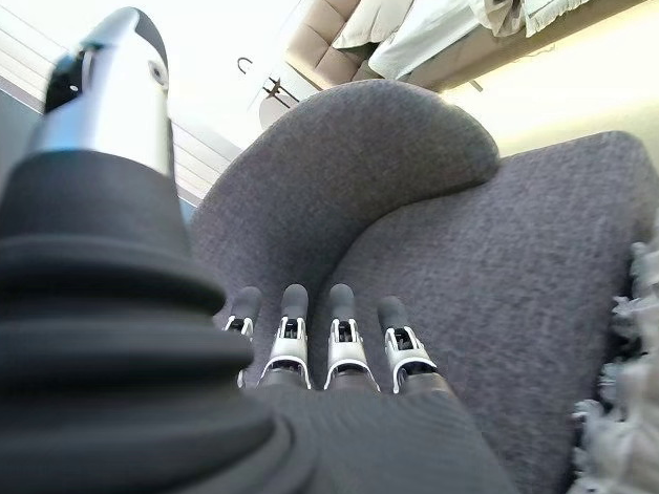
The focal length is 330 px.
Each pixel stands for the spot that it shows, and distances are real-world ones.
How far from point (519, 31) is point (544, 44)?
88 millimetres

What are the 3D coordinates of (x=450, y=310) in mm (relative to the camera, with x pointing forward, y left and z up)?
(493, -171, -91)

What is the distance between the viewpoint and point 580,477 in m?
0.356

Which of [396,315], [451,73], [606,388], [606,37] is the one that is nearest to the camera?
[396,315]

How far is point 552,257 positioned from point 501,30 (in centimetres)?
106.3

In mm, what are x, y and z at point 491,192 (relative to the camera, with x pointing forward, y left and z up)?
(571, -269, 93)

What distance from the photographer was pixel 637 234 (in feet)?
1.419

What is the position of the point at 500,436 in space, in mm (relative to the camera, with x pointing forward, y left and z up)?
(373, -175, -197)

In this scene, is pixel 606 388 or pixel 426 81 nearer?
pixel 606 388

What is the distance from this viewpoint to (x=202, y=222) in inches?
32.69

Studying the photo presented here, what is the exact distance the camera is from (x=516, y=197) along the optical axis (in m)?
0.523

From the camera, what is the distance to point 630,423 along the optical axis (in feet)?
1.111

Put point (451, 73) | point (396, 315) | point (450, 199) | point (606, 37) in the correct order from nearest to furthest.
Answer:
point (396, 315)
point (450, 199)
point (606, 37)
point (451, 73)

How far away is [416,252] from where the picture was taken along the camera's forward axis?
2.065 feet

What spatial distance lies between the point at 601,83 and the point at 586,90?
0.138 feet

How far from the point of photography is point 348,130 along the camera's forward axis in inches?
26.76

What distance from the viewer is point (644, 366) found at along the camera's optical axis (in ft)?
1.154

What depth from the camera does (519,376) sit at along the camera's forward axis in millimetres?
391

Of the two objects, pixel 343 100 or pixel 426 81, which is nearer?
pixel 343 100

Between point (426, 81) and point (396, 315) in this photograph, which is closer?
point (396, 315)

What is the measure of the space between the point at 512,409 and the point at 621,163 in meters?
0.340

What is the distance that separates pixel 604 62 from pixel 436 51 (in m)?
0.695

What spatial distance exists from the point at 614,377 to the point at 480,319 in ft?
0.437
